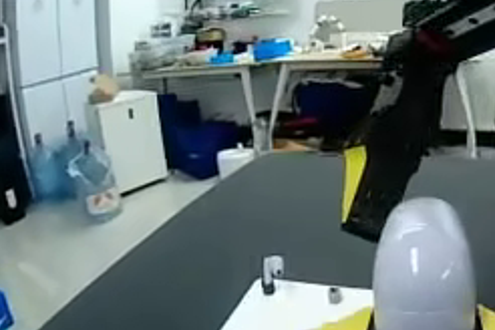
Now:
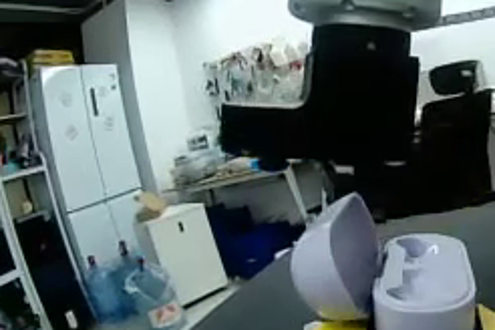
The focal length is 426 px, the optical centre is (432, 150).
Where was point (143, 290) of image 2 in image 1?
[85, 175]
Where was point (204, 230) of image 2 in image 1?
[152, 119]
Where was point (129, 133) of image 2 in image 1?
[95, 12]
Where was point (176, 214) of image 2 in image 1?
[127, 100]
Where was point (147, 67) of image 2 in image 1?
out of view
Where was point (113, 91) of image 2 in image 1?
out of view
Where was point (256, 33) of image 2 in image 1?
out of view
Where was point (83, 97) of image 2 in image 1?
out of view
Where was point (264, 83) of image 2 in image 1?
out of view
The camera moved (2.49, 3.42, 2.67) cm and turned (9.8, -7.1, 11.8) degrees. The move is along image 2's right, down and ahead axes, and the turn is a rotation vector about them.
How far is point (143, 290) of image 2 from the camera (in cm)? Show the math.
Same point in image 1: (85, 175)
Lens distortion: too large to triangulate
Depth ≈ 190.2 cm
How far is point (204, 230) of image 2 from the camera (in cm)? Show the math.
Same point in image 1: (152, 119)
Lens distortion: too large to triangulate
Depth ≈ 249.4 cm
